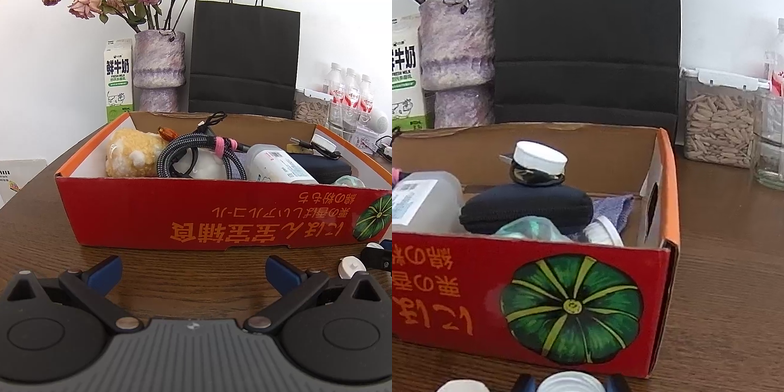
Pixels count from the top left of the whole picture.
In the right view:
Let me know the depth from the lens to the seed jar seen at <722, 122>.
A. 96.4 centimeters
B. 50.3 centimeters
B. 50.3 centimeters
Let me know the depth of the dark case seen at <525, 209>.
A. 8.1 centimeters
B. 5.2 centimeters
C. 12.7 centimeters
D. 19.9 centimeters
D. 19.9 centimeters
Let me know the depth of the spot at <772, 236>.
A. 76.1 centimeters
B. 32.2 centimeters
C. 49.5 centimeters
B. 32.2 centimeters
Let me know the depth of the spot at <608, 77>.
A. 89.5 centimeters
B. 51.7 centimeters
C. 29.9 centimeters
B. 51.7 centimeters
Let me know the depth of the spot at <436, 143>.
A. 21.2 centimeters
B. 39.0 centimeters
B. 39.0 centimeters
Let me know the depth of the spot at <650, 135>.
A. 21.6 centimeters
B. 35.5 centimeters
B. 35.5 centimeters
